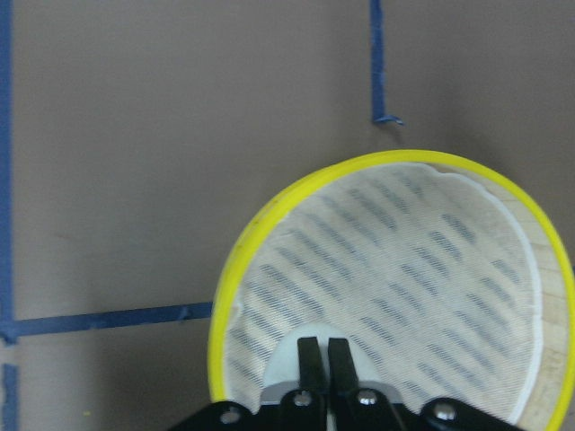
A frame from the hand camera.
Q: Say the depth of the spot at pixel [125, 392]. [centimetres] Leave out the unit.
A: 27.3
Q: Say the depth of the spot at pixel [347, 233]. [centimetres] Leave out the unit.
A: 25.4
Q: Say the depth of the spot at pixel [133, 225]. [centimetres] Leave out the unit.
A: 27.2
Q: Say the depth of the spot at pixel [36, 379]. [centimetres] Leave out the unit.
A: 26.4
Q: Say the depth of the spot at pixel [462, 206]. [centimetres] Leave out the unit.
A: 26.6
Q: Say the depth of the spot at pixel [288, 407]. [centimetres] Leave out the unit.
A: 11.0
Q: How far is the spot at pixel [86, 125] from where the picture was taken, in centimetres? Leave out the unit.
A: 26.5
